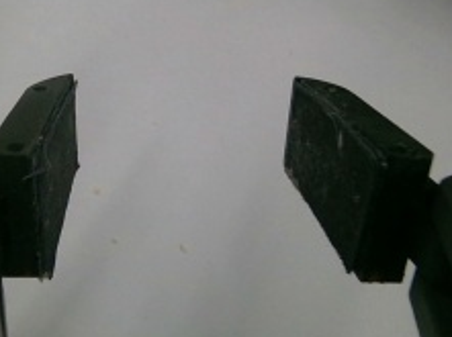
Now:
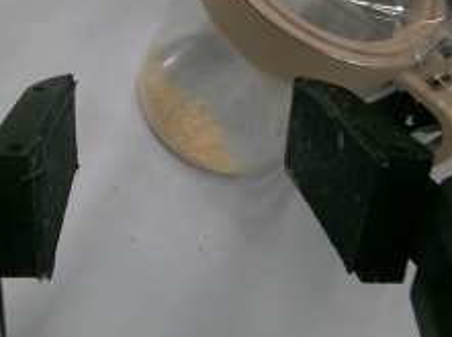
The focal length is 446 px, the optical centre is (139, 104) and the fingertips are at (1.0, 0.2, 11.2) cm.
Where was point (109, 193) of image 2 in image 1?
[91, 195]
